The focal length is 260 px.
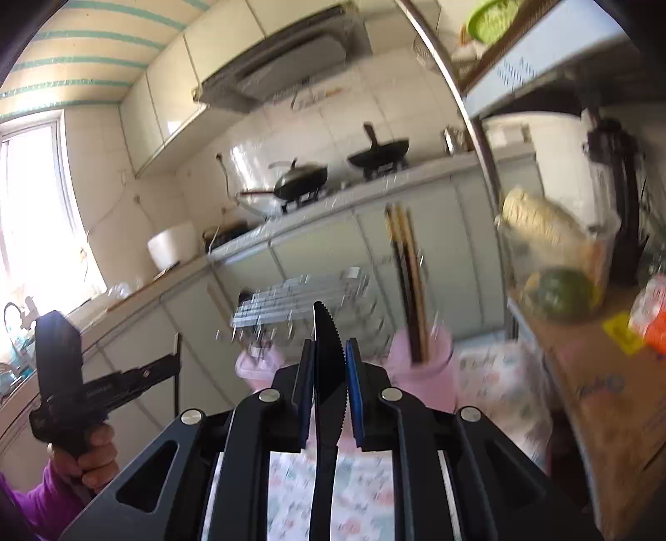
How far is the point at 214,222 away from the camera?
175.8 cm

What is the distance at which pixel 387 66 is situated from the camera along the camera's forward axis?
1068 mm

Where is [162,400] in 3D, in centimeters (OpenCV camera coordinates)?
(-66.3, 46.0, 76.3)

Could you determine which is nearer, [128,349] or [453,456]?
[453,456]

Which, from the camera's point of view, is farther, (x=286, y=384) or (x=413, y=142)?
(x=413, y=142)

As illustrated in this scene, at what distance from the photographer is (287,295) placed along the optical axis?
25.7 centimetres

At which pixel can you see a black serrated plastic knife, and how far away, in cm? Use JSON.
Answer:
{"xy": [327, 346], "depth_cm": 11.4}

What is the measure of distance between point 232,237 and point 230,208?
427 mm

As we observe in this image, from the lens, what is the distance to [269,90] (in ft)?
3.838

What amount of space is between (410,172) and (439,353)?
790 mm

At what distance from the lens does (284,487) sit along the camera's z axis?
0.274 metres

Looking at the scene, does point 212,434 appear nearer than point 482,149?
Yes

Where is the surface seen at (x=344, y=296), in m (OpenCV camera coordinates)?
(0.010, 0.011, 0.204)

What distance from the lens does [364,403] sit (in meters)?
0.075

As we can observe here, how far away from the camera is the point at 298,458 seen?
320 millimetres

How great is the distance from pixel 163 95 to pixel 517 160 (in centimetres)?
191.9

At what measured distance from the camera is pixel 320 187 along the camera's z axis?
1.261m

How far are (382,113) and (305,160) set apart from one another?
54.6cm
